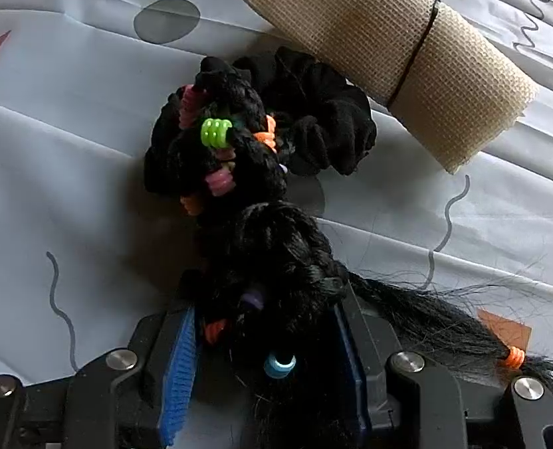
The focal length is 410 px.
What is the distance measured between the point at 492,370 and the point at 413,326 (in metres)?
0.04

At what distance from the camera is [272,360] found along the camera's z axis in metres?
0.09

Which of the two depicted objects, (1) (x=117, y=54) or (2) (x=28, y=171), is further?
(1) (x=117, y=54)

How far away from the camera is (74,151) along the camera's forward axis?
136 mm

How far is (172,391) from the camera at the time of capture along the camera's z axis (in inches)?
3.08

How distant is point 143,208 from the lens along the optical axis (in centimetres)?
13.2

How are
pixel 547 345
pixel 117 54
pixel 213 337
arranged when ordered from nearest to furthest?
pixel 213 337 → pixel 547 345 → pixel 117 54

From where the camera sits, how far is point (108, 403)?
67 mm

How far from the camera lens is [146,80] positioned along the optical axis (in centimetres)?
15.0

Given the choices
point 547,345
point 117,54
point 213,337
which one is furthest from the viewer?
point 117,54

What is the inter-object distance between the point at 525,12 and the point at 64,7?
251mm

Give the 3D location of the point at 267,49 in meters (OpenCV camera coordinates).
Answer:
(-0.003, -0.072, 0.158)

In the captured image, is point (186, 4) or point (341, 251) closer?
point (341, 251)

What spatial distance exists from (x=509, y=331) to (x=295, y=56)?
124 millimetres

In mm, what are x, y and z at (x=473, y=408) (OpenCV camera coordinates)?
(40, 39, 71)

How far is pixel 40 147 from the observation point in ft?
0.44

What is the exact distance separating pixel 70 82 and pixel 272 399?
14.2 centimetres

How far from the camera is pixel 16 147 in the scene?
134 millimetres

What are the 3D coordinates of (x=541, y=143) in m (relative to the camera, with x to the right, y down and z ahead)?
(0.118, -0.032, 0.151)

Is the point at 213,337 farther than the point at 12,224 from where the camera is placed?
No

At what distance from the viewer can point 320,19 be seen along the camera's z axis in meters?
0.13

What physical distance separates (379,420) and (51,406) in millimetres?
64

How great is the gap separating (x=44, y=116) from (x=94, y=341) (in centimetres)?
9.0
